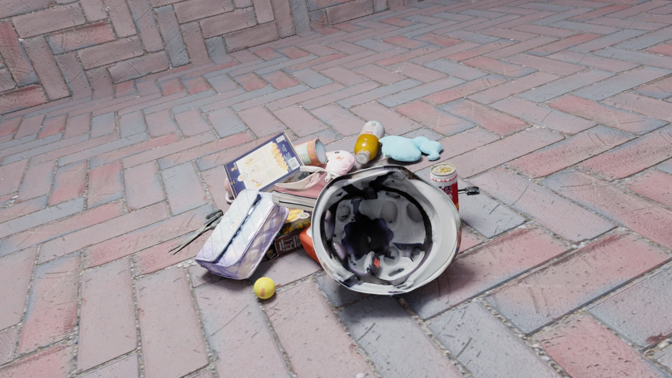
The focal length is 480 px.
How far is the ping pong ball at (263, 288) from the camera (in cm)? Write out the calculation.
Endpoints: (264, 276), (264, 299)
Actual size ≈ 4.3 cm
Size in pixels = 299 − 276 = 23 px
Depth = focal length × actual size / size in pixels = 480 × 4.3 / 23 = 89.7 cm
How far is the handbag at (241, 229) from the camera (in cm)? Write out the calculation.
Endpoints: (271, 193), (218, 274)
Actual size ≈ 20.3 cm
Size in pixels = √((271 − 218)² + (274 − 193)²) = 97 px
Depth = focal length × actual size / size in pixels = 480 × 20.3 / 97 = 100.5 cm
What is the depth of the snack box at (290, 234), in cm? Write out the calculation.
Endpoints: (295, 209), (269, 260)
Actual size ≈ 12.8 cm
Size in pixels = √((295 − 269)² + (260 − 209)²) = 57 px
Depth = focal length × actual size / size in pixels = 480 × 12.8 / 57 = 107.8 cm
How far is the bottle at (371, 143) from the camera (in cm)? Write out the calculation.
Endpoints: (377, 121), (360, 165)
Actual size ≈ 13.4 cm
Size in pixels = √((377 − 360)² + (165 − 121)²) = 47 px
Depth = focal length × actual size / size in pixels = 480 × 13.4 / 47 = 136.9 cm
